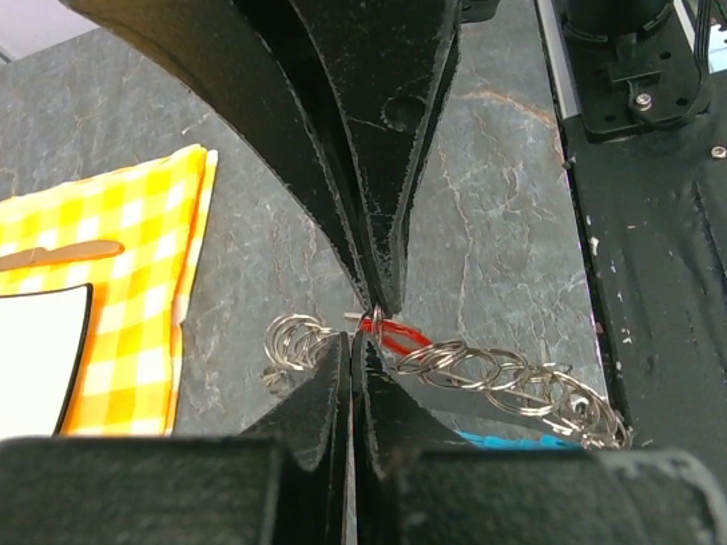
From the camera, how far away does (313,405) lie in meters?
0.094

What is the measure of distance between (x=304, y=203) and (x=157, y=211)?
0.367m

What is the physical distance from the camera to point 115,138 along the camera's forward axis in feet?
1.751

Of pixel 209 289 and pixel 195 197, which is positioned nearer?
pixel 209 289

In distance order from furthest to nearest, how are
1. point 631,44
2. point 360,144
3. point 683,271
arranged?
point 631,44 > point 683,271 > point 360,144

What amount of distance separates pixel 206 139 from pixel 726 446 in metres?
0.440

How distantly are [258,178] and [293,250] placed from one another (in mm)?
84

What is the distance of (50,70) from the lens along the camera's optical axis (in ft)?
2.155

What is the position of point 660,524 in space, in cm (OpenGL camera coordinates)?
(1.7, -1.5, -3.0)

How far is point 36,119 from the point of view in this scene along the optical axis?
61.2 cm

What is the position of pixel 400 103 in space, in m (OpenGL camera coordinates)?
(0.006, 0.028, -0.088)

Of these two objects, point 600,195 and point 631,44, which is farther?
point 631,44

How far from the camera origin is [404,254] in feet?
0.461

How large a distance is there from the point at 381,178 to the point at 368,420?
48mm

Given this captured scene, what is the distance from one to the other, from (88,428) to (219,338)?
114 mm

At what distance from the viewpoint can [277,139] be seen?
0.100 m

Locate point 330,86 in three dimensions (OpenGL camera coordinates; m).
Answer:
(-0.005, 0.031, -0.087)

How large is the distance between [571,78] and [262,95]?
0.328 metres

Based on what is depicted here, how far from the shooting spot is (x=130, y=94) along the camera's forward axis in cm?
56.1

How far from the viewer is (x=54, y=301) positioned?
1.384ft

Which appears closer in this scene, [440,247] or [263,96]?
[263,96]

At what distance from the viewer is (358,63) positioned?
0.077 m

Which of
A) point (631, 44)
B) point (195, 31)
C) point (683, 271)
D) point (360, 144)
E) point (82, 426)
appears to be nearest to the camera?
point (195, 31)
